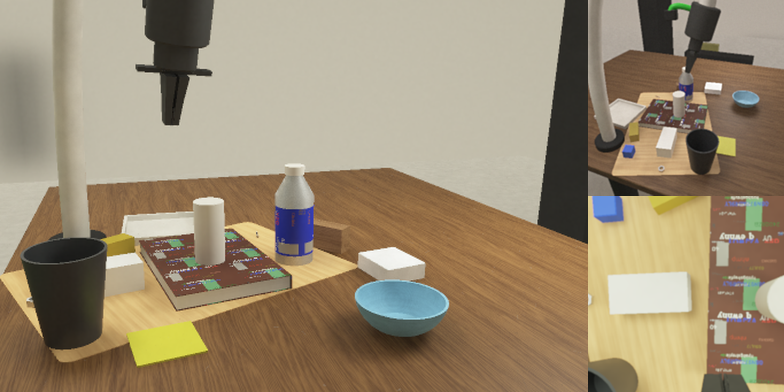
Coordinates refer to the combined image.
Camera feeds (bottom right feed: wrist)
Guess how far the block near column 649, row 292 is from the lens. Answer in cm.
32.7 cm.

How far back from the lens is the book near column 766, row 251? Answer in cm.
33.0 cm.

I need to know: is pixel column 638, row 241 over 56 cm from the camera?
No.

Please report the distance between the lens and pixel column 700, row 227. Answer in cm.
36.0 cm.

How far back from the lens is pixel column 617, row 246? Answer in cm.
37.3 cm.

